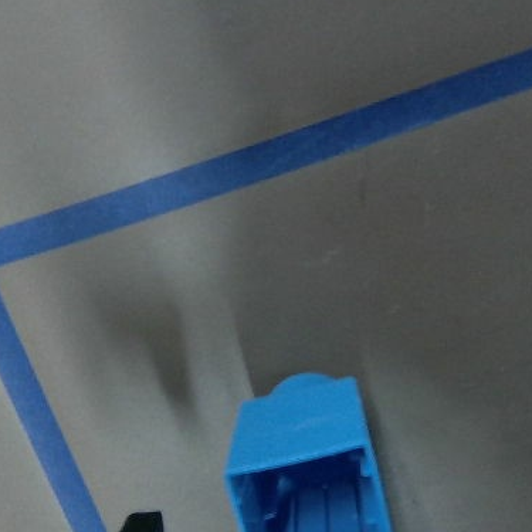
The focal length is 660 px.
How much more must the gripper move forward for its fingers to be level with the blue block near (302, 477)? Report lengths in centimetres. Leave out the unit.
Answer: 1.7
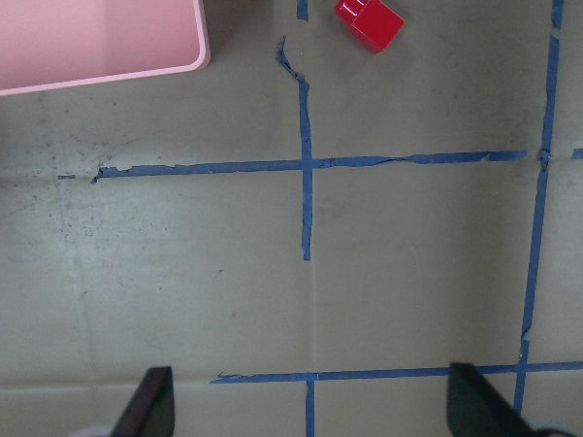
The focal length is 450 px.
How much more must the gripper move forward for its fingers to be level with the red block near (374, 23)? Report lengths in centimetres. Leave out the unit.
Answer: 25.5
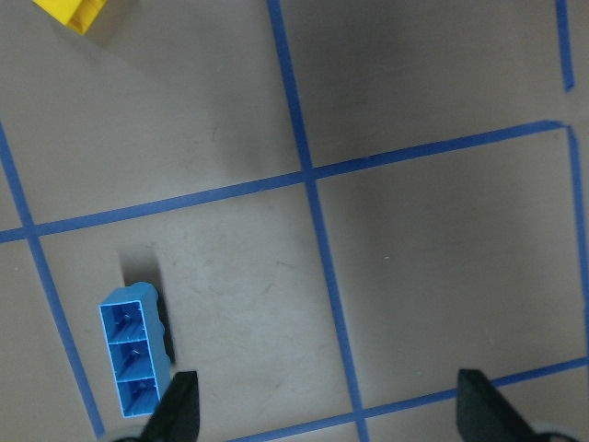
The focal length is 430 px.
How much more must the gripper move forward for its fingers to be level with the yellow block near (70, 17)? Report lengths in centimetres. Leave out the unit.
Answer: 16.3
